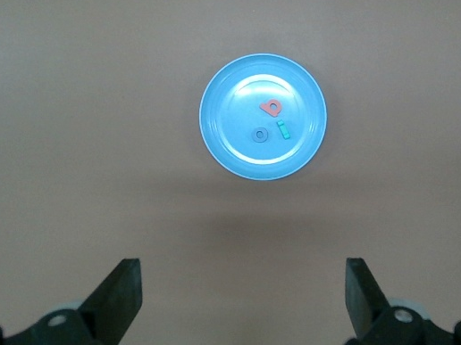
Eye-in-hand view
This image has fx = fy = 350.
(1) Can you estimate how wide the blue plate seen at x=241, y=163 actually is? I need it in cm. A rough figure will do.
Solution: Approximately 20 cm.
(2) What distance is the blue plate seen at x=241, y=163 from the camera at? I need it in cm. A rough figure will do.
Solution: Approximately 56 cm.
